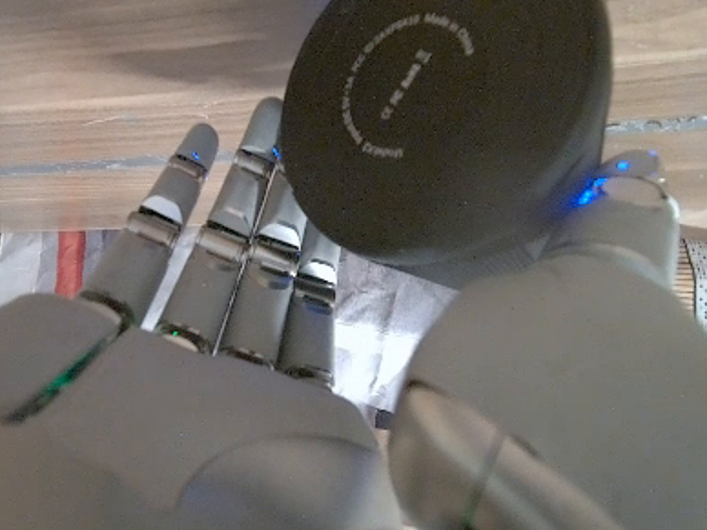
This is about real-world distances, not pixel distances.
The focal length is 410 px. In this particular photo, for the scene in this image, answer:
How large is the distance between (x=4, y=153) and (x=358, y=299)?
391mm

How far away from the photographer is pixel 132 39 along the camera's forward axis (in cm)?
14.6

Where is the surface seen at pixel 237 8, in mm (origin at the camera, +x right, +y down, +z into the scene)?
(-41, -84, 137)

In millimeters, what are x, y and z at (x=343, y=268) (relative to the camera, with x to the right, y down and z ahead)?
(-17, 4, 528)

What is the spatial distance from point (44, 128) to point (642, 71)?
30.8 cm

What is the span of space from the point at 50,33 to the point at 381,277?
43.4 centimetres

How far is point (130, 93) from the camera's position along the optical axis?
18.4cm

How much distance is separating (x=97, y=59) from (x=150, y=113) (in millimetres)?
50

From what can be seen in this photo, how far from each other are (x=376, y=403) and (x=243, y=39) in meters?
0.456

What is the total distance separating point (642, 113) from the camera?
257 millimetres

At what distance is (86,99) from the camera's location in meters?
0.185

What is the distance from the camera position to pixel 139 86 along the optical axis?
17.8 centimetres

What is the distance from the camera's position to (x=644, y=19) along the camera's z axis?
0.172 m

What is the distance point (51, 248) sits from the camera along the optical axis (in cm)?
52.3

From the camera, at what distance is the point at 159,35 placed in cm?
14.6

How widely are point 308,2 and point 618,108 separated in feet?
0.615

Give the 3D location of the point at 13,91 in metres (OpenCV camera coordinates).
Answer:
(-0.165, -0.078, 0.171)

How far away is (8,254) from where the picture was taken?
514 millimetres
